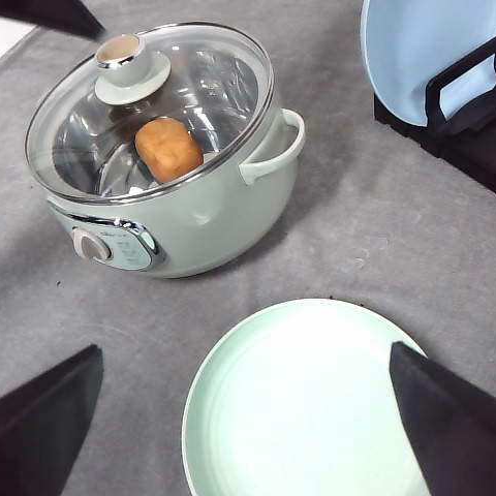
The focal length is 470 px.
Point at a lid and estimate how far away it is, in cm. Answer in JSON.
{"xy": [202, 74], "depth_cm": 50.8}
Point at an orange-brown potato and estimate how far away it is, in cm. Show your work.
Pixel: (167, 149)
Edge pixels: (146, 163), (188, 133)
Apparent span = √((188 - 146)² + (163 - 133)²) = 52 px
Actual span ≈ 5.2 cm
Distance = focal length × actual span / apparent span = 470 × 5.2 / 52 = 47.0 cm
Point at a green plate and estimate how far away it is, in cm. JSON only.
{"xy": [291, 415], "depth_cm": 37.0}
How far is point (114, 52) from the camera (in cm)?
39.2
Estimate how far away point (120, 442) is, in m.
0.399
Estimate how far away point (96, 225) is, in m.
0.395
